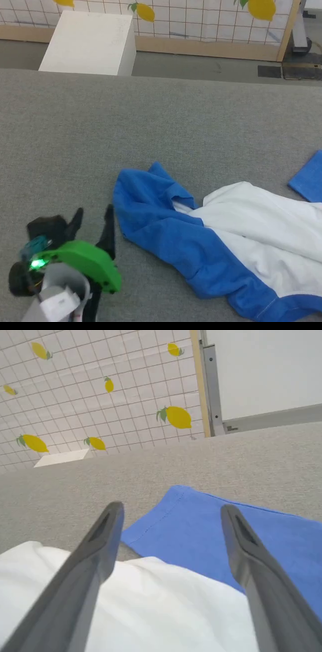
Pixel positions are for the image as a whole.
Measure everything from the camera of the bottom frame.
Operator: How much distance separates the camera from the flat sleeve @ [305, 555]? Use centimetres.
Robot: 19.0 cm
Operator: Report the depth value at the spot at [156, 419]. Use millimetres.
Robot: 881 mm
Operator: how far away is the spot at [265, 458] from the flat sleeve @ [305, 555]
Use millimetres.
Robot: 154 mm
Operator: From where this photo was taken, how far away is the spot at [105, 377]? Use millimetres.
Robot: 804 mm
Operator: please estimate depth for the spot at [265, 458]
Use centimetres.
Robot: 31.1 cm
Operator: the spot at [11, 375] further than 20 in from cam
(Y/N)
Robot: Y
